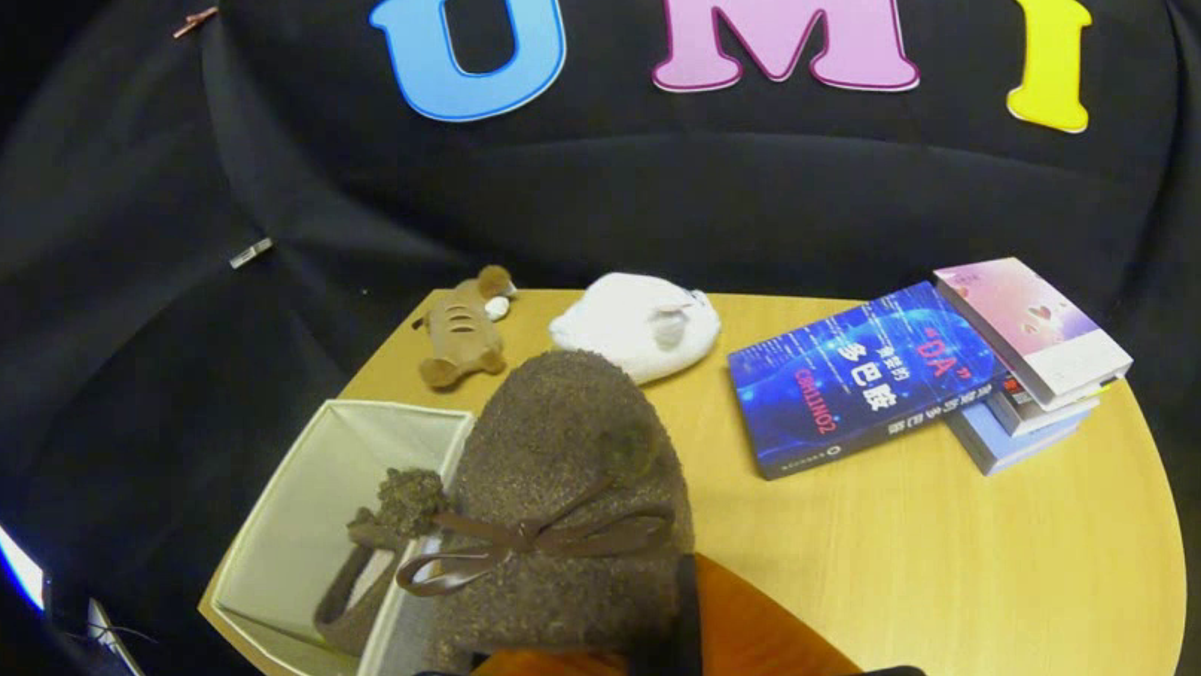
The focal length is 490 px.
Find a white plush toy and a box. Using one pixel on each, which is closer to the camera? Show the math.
White plush toy: pixel (637, 323), depth ≈ 52.7 cm
Box: pixel (302, 524), depth ≈ 33.6 cm
Compare the depths: 33.6 < 52.7
Answer: box
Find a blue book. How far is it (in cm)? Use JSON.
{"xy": [860, 383], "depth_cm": 45.9}
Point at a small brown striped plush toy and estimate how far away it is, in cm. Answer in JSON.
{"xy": [463, 328], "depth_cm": 64.6}
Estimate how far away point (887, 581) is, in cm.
35.5
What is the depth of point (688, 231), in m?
0.737
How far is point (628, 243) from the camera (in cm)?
77.5
